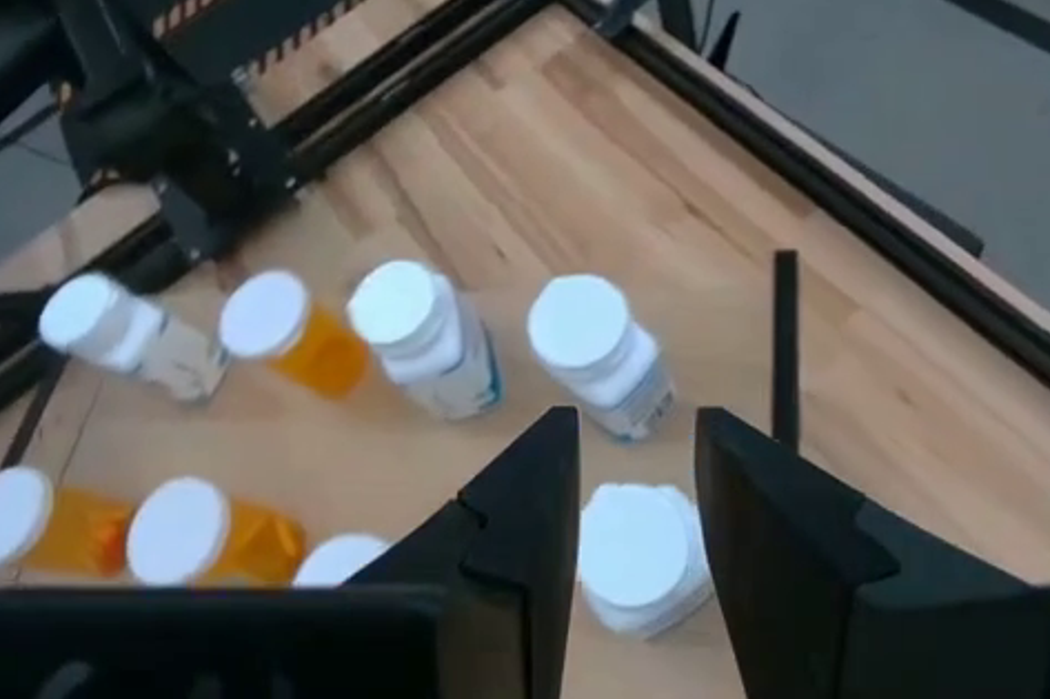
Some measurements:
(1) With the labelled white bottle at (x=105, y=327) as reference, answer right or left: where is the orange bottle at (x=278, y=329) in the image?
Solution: right
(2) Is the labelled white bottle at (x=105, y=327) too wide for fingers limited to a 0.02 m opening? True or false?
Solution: true
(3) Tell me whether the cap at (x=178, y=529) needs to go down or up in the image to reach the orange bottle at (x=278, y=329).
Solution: up
